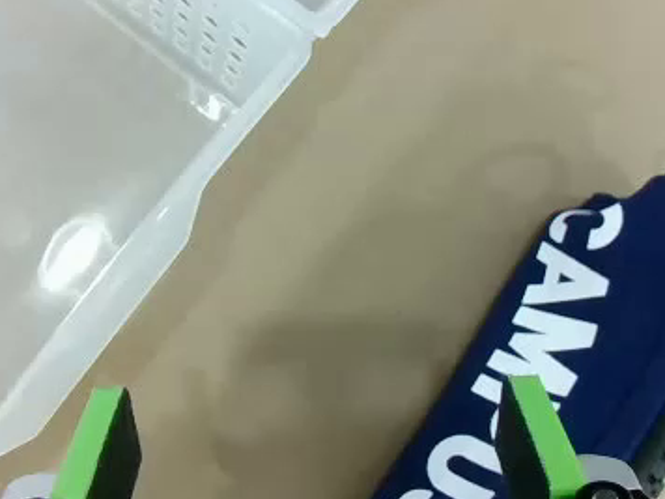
**Question:** Estimate how far the navy pouch at column 587, row 376 lies from point column 238, row 215 in the physical scene. Use m. Answer in a sentence.
**Answer:** The actual distance between point column 238, row 215 and the navy pouch at column 587, row 376 is close to 0.143 m.

**Question:** Could you estimate how far the navy pouch at column 587, row 376 is from the camera, in m? Answer in a sentence.
**Answer:** The depth at the navy pouch at column 587, row 376 is 0.221 m.

**Question:** the depth at point column 219, row 85, in m? Answer in a sentence.
**Answer:** From the viewpoint of this photo, point column 219, row 85 is 0.256 m away.

**Question:** Could you tell me how far apart point column 182, row 228 and point column 221, row 402 really are, in m? Answer in a sentence.
**Answer:** As the crow flies, point column 182, row 228 to point column 221, row 402 is 0.094 m.

**Question:** What's the z-distance of point column 395, row 294 from the camera, in m? Tell me briefly.
**Answer:** The depth of point column 395, row 294 is 0.270 m.

**Question:** How far apart are point column 45, row 298 and point column 219, row 85 in real space, point to point, in m? Answer in a sentence.
**Answer:** The actual distance between point column 45, row 298 and point column 219, row 85 is close to 0.106 m.

**Question:** How far is point column 45, row 298 from where the picture was taken, in m? Answer in a sentence.
**Answer:** In camera coordinates, point column 45, row 298 has a depth of 0.242 m.

**Question:** Tell me the distance from the camera to point column 238, row 215. Use m. Answer in a sentence.
**Answer:** The camera sees point column 238, row 215 at a depth of 0.261 m.

